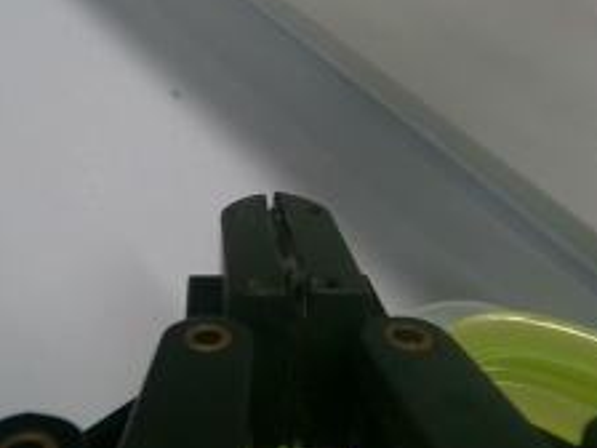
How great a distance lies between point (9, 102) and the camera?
7.42 inches

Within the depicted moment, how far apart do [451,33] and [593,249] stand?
7.8 centimetres

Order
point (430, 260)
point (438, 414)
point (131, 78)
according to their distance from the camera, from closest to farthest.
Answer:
point (438, 414)
point (430, 260)
point (131, 78)

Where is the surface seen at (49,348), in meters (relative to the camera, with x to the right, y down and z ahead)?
(-0.069, 0.035, 0.155)

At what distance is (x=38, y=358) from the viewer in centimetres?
15.3

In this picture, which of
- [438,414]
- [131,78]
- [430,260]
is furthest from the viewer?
[131,78]

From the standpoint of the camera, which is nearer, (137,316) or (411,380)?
(411,380)

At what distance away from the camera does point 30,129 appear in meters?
0.185

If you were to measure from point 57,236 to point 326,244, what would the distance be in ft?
0.358

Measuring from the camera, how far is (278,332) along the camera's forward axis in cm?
8.0

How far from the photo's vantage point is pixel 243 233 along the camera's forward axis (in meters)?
0.096

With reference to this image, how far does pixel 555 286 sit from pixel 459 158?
44 millimetres

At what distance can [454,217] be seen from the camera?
0.180 meters

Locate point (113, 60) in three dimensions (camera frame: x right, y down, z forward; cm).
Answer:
(-6.6, -5.9, 19.9)

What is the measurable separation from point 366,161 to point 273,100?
3.8cm

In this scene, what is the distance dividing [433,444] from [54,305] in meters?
0.132

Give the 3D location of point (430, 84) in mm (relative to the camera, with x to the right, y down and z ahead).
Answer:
(39, -42, 181)

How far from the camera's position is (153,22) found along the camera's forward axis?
0.207 meters

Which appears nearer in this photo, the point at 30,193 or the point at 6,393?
the point at 6,393

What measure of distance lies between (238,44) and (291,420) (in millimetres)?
155

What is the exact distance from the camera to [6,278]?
0.532ft

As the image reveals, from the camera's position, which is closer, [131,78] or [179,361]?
[179,361]

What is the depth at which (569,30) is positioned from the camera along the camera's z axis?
0.635 feet
